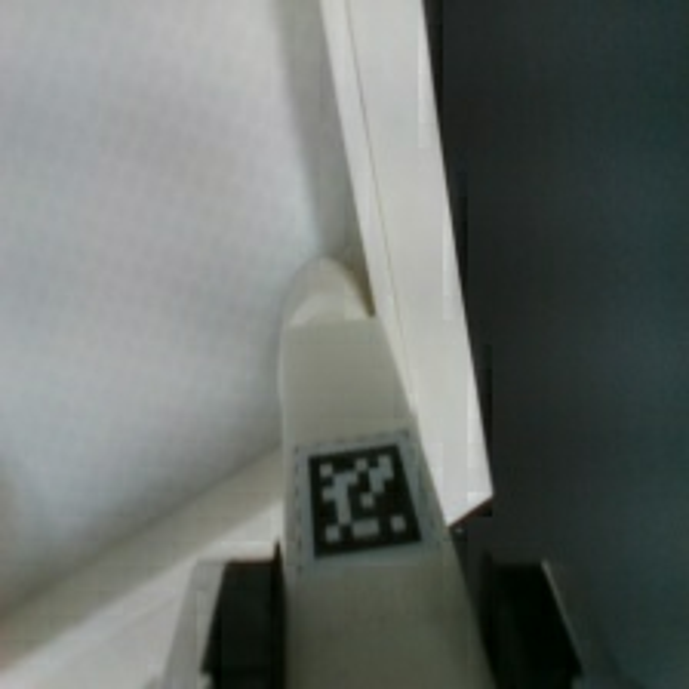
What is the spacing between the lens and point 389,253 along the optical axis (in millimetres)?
155

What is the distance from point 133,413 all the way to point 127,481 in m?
0.017

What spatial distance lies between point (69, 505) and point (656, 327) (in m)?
0.236

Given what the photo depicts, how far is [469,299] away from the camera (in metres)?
0.188

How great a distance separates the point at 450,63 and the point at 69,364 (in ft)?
0.495

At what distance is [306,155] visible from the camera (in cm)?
17.1

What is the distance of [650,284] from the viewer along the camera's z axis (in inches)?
7.57

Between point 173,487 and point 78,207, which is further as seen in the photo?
point 173,487

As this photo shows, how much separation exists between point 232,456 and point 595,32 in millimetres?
160

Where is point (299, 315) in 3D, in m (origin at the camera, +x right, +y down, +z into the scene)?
(-0.016, -0.004, 0.157)

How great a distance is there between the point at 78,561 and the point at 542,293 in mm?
193

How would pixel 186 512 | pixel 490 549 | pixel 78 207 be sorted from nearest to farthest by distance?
pixel 78 207
pixel 186 512
pixel 490 549

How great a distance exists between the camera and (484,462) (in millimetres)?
172

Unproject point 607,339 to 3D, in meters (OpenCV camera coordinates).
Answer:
(0.103, 0.000, 0.196)

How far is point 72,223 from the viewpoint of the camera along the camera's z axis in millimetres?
170

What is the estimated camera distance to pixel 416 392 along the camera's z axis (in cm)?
16.5

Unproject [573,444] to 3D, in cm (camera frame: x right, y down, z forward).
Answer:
(9.3, 2.5, 20.3)

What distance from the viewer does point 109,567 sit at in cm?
18.6

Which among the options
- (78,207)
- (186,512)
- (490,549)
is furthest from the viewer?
(490,549)

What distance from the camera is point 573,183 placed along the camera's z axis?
0.182 m

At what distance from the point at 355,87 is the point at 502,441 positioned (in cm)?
10.7

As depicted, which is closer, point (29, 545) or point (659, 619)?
point (29, 545)
